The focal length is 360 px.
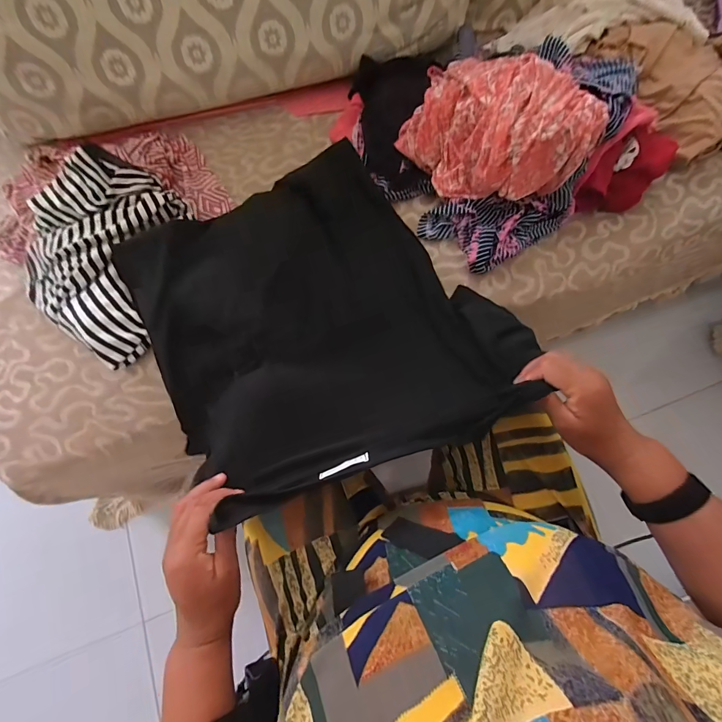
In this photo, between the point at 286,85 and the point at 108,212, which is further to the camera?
the point at 286,85

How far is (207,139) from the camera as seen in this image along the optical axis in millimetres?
620

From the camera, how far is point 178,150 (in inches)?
23.67

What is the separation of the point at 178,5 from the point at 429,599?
79.2cm

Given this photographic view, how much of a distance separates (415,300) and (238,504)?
1.067 ft

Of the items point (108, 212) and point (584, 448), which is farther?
point (108, 212)

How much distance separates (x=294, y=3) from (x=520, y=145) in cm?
40.9

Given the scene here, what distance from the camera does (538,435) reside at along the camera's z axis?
1.414ft

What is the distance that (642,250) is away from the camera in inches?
22.71

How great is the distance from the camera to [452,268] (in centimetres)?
53.8

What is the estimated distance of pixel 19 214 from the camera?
21.98 inches

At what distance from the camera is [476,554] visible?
29.3 cm

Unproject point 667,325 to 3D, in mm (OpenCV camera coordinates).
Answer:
(772, -90, 904)

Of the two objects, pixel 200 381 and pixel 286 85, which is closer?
pixel 200 381

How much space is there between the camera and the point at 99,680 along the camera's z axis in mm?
1440

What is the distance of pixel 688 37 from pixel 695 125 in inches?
6.45

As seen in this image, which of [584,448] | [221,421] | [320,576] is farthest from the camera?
[221,421]

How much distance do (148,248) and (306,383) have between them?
0.29 m

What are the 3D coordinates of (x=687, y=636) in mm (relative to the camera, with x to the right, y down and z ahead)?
(205, 173, 226)

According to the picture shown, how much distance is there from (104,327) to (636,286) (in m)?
0.87

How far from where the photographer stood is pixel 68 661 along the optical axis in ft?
4.56

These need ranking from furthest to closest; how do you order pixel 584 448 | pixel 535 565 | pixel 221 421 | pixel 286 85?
pixel 286 85
pixel 221 421
pixel 584 448
pixel 535 565

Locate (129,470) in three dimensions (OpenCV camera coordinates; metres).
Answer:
(-0.376, 0.178, 0.582)
